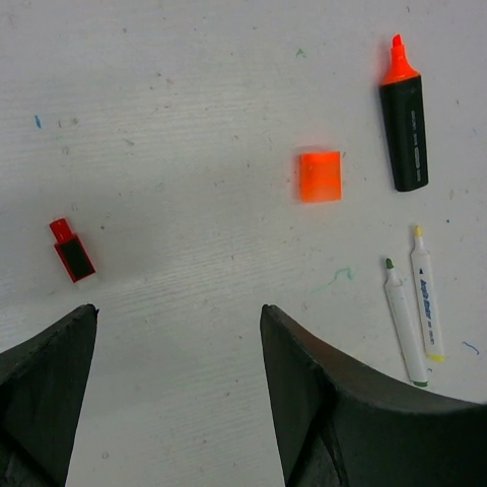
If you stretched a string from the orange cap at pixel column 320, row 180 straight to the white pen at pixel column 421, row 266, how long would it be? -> Around 114 millimeters, point to point.
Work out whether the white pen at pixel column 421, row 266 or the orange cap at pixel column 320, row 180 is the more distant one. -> Probably the white pen.
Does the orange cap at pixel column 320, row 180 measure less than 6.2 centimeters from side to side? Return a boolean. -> true
